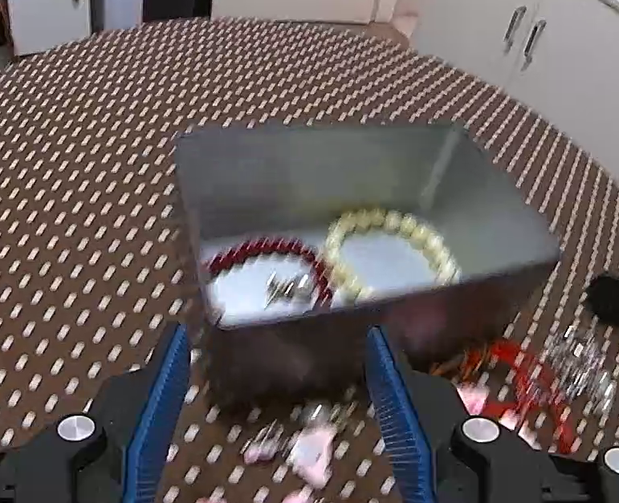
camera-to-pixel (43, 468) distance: 63 mm
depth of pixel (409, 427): 84 mm
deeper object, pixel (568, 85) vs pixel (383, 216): Pixel (568, 85)
